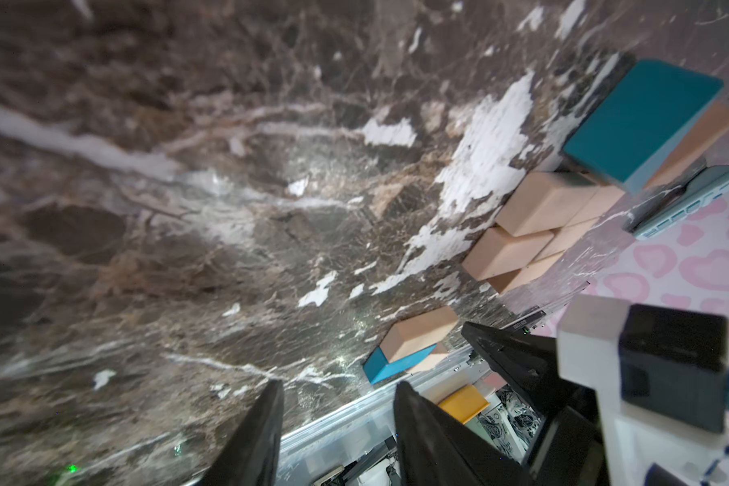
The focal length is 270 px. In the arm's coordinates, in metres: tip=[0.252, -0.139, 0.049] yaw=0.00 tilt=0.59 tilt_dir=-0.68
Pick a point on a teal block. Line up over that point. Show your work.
Teal block: at (640, 122)
Going straight down, the gripper lands at: (298, 304)
Error right in the image: about 0.154 m
Error up in the image: about 0.052 m
Image right, in the arm's axes = (cos(yaw), sin(yaw)) = (cos(0.00), sin(0.00)) = (1.000, 0.000)
Image up, in the arm's axes = (-sin(yaw), cos(yaw)) = (0.000, 1.000)
Move = error right * image right + error up * image up = 0.154 * (1.000, 0.000) + 0.052 * (0.000, 1.000) = (0.154, 0.052) m
New position = tip + move = (0.252, -0.139) + (0.154, 0.052) = (0.406, -0.087) m
Distance to move = sqrt(0.154^2 + 0.052^2) = 0.163 m
Lined up before moving (within 0.02 m)? 0.163 >= 0.02, so no
